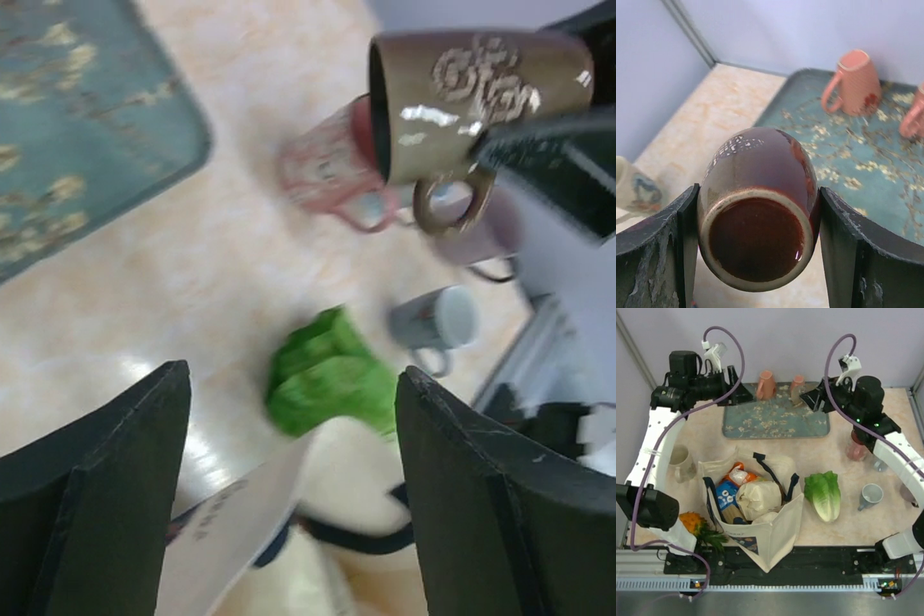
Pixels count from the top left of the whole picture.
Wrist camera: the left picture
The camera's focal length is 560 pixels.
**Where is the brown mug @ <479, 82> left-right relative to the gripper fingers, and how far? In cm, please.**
7.6 cm right

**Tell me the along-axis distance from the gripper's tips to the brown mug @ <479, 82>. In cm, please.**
12.8 cm

